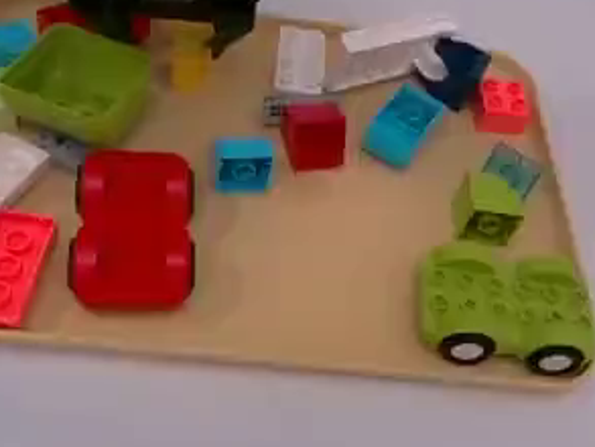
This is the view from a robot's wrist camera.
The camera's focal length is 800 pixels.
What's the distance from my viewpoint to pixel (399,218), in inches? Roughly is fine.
Roughly 19 inches

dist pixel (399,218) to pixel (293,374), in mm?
Roughly 123 millimeters

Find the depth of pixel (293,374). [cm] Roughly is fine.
Roughly 40 centimeters

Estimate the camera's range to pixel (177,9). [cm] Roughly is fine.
Roughly 41 centimeters

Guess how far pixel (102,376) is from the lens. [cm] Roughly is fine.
Roughly 39 centimeters

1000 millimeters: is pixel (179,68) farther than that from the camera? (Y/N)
N

